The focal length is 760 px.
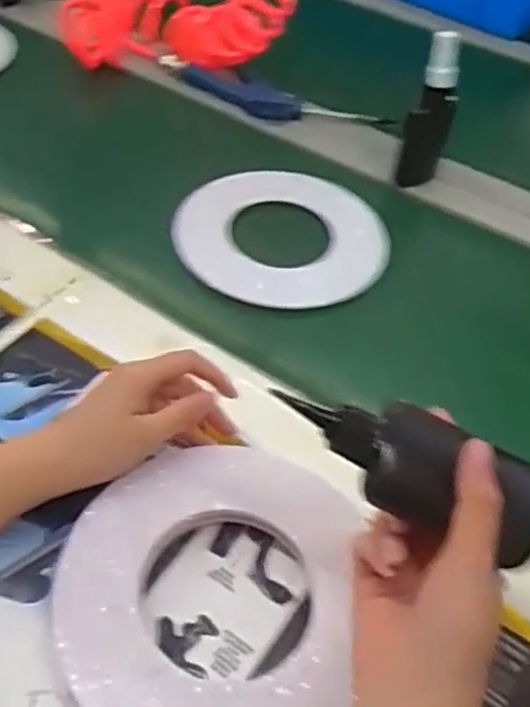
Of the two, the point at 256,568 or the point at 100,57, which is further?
the point at 100,57

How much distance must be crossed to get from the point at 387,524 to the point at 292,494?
0.106 meters

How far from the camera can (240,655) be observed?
0.457m

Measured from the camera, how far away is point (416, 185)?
0.783m

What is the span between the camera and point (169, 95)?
0.885 meters

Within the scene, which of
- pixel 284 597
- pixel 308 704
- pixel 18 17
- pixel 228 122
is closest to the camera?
pixel 308 704

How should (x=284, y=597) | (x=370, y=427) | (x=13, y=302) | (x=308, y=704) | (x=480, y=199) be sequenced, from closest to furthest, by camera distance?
(x=370, y=427) < (x=308, y=704) < (x=284, y=597) < (x=13, y=302) < (x=480, y=199)

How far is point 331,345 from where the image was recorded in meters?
0.659

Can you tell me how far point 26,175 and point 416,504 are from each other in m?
0.696

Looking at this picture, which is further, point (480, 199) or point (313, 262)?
point (480, 199)

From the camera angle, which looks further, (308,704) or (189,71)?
(189,71)

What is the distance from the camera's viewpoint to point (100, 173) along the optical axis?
89.5cm

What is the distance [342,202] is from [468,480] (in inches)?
17.10

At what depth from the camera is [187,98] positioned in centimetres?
87.4

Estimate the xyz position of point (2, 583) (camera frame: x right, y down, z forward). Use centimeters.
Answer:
(-16.2, 14.1, 47.0)

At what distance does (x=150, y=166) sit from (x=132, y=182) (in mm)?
29

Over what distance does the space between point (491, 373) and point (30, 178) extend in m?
0.582

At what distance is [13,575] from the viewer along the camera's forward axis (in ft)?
1.554

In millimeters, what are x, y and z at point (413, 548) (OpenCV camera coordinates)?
(73, 96, 386)

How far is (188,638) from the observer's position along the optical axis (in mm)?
460

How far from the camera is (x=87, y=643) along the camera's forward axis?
429 mm

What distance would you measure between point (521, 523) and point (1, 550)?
0.314 metres

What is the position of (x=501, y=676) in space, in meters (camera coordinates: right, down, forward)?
(0.136, 0.186, 0.461)
